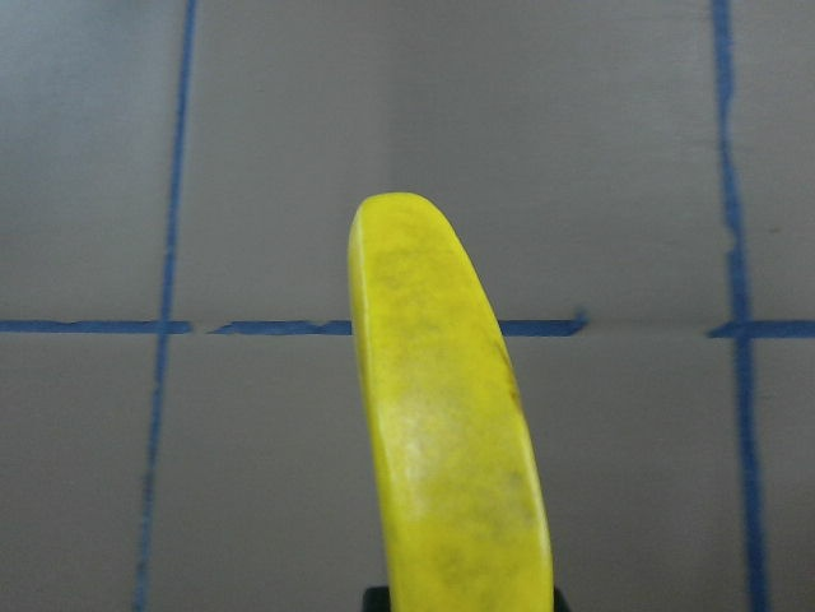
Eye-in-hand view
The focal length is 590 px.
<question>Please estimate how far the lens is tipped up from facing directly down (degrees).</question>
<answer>20</answer>
